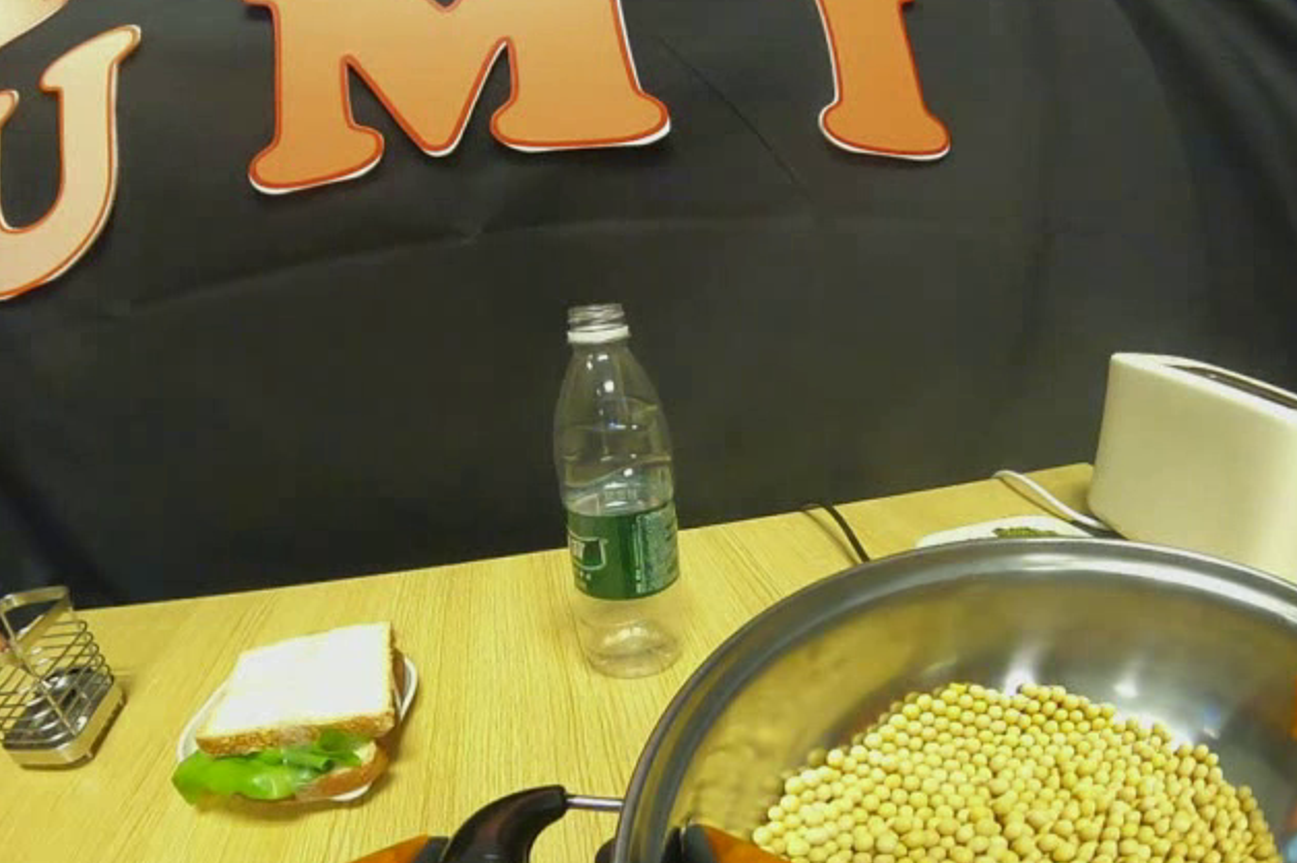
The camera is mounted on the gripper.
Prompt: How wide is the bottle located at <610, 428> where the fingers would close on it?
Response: 0.055 m

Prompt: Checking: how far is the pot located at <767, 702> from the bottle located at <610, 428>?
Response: 0.174 m

